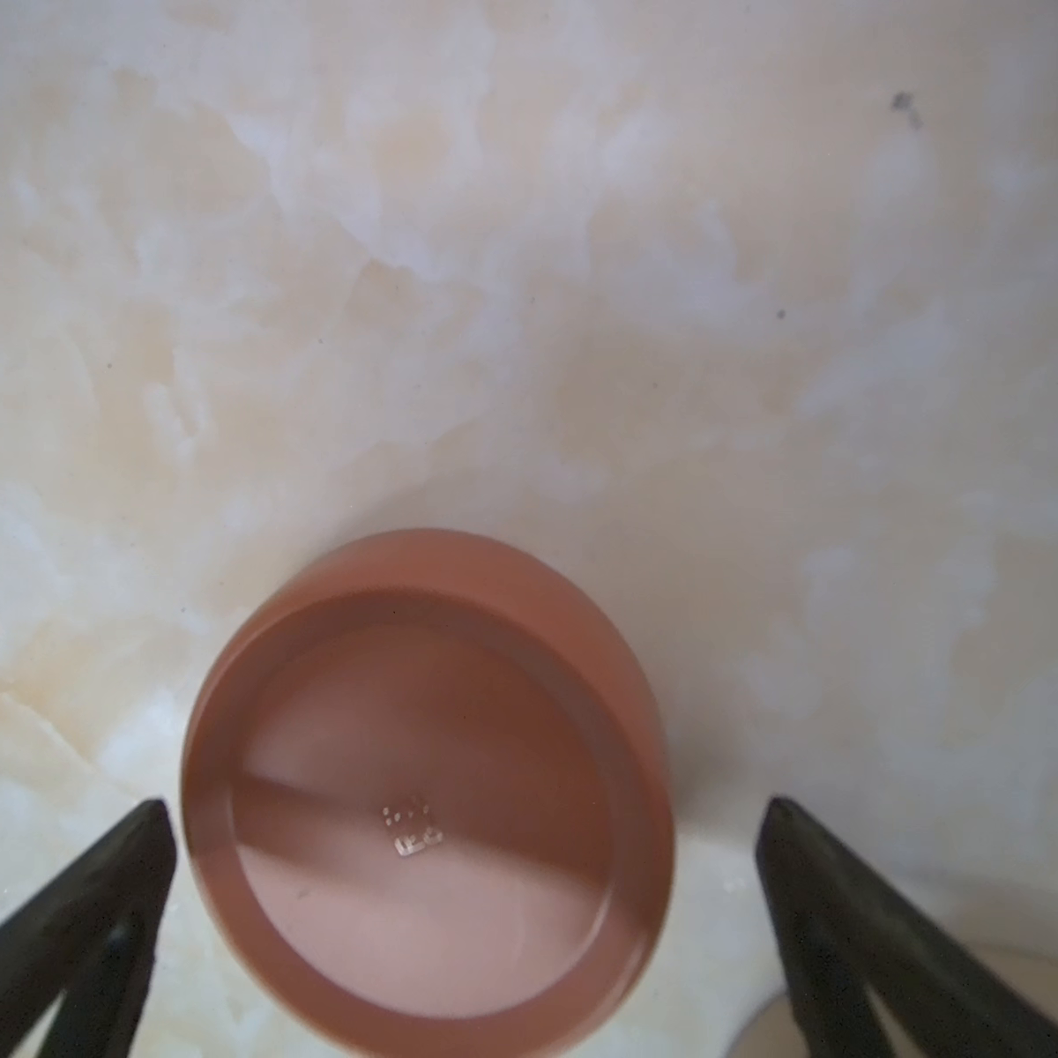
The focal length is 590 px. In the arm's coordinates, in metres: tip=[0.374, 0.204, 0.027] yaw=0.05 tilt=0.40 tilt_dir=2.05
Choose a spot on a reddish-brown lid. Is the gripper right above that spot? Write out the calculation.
Reddish-brown lid: pixel (427, 802)
Where the gripper would land: (467, 845)
Gap right in the picture ≈ -0.006 m
Gap up in the picture ≈ 0.008 m
Picture right, in the arm's axes = (cos(yaw), sin(yaw)) = (cos(0.05), sin(0.05)) = (0.999, 0.050)
Picture up, in the arm's axes = (-sin(yaw), cos(yaw)) = (-0.050, 0.999)
Move = gap right · picture right + gap up · picture up = -0.006 · (0.999, 0.050) + 0.008 · (-0.050, 0.999) = (-0.006, 0.008) m
Goal = tip + move = (0.374, 0.204) + (-0.006, 0.008) = (0.368, 0.212) m
Distance to move = √((-0.006)² + 0.008²) = 0.010 m
Lined up (within 0.02 m)? 0.010 < 0.02, so yes
